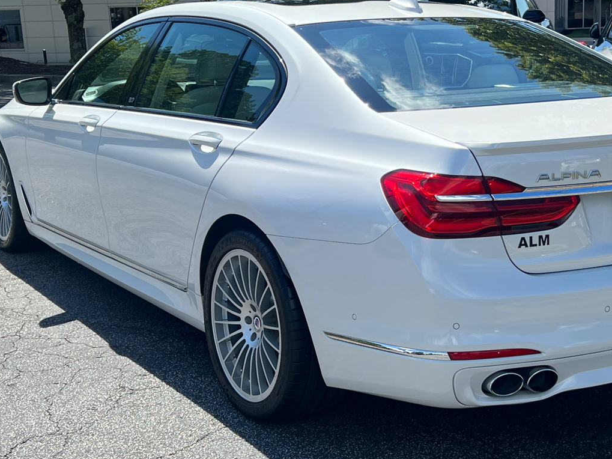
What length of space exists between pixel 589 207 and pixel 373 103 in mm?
904

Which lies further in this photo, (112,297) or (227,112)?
(112,297)

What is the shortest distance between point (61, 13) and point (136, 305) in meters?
32.7

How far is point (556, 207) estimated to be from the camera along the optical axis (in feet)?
10.2

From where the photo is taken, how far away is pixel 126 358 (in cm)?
481

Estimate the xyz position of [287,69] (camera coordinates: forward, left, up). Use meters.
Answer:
(3.95, 0.07, 0.65)

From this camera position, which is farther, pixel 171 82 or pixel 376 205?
pixel 171 82

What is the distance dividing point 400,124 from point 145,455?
1.61 meters

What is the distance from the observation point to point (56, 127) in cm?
555

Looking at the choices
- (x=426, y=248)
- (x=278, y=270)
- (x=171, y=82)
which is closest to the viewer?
(x=426, y=248)

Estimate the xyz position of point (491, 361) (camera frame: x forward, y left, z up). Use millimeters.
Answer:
(3127, -604, -431)

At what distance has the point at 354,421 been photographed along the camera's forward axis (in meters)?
4.03

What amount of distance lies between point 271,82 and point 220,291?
905mm

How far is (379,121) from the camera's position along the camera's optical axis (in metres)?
3.45

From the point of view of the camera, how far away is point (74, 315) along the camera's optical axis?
18.0 feet

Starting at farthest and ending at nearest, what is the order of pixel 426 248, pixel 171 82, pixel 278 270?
pixel 171 82
pixel 278 270
pixel 426 248

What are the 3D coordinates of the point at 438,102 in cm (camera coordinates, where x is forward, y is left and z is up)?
(367, -51, 49)

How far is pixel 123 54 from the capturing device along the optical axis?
5.28 m

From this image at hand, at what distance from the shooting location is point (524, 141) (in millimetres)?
3090

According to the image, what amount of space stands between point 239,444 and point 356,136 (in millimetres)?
1313

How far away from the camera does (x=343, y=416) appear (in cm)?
409

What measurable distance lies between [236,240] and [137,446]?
35.2 inches

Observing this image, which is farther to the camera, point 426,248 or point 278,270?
point 278,270
